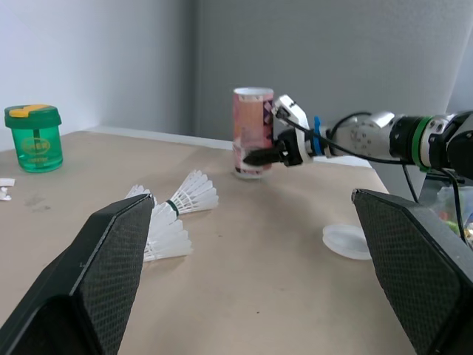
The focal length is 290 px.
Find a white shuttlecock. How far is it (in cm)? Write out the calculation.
Pixel: (196, 195)
Opposite edges: (182, 183), (205, 209)
Span in pixels = √((205 - 182)² + (209 - 183)²) = 35 px
True span ≈ 4.7 cm
Distance = focal length · true span / span in pixels = 290 · 4.7 / 35 = 38.9 cm
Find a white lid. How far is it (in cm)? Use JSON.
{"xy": [344, 239], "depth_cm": 33.8}
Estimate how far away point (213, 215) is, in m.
0.383
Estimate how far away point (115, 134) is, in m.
0.774
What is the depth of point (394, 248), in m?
0.078
